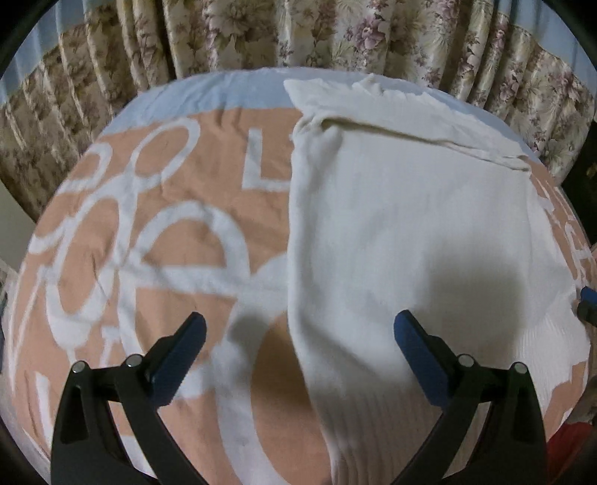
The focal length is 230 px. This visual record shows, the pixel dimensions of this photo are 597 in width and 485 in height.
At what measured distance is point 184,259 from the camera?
0.153 m

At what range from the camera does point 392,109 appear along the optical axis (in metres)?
0.265

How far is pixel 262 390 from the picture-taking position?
0.109 metres

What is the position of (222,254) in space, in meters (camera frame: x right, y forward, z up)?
(-0.053, 0.156, -0.007)

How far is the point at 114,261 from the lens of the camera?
0.148 meters

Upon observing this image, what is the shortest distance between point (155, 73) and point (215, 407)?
2.684ft

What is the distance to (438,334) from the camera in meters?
0.125

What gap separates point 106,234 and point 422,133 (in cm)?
37.7

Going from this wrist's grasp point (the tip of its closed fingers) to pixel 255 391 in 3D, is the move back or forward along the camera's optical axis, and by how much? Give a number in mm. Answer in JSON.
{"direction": "back", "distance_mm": 22}

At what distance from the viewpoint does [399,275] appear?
0.150m

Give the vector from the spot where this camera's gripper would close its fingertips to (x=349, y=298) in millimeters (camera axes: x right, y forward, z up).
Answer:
(33, 11, 0)

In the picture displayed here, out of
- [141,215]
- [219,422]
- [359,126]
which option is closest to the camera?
[219,422]

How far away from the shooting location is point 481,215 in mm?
179

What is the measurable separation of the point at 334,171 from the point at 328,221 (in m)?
0.060

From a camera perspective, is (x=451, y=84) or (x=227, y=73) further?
(x=451, y=84)

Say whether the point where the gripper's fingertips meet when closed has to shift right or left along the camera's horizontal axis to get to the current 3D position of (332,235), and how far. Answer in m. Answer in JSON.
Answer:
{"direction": "right", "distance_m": 0.024}

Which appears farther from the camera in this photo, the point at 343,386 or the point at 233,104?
the point at 233,104

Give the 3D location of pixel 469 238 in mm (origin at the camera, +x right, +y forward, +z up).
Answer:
(154, 165, 6)

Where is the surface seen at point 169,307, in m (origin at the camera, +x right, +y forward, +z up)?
(-0.086, 0.132, -0.042)

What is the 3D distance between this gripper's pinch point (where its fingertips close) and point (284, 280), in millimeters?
23

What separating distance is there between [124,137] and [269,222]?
12.48 inches

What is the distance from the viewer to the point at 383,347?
0.404 ft

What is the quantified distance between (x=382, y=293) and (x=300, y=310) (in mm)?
55

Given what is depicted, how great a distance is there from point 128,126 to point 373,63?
0.629 m

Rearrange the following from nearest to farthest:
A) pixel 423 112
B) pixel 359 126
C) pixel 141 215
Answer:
pixel 141 215 → pixel 359 126 → pixel 423 112

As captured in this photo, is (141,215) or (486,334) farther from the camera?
(141,215)

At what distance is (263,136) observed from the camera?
239mm
